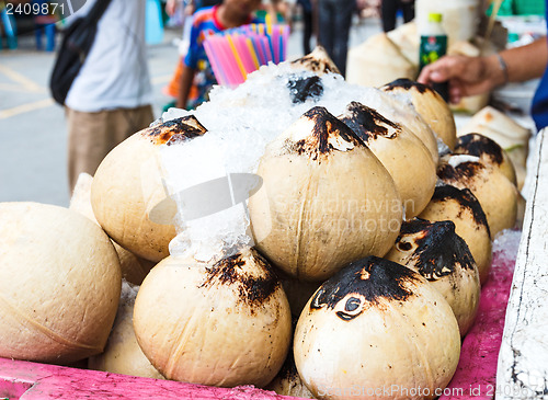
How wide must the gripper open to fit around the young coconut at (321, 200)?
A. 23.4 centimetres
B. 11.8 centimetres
B
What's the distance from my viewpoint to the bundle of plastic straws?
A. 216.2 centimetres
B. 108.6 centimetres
B
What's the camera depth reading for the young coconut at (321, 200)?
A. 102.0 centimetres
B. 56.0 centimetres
B
